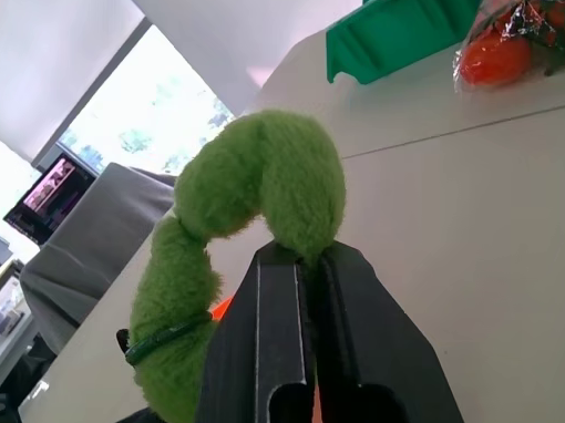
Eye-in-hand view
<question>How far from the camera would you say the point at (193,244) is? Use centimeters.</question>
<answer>10.8</answer>
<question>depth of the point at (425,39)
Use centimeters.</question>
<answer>42.5</answer>
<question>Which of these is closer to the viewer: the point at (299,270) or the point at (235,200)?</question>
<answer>point at (299,270)</answer>
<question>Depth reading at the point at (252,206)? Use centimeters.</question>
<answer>10.1</answer>
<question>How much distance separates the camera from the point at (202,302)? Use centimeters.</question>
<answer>10.4</answer>
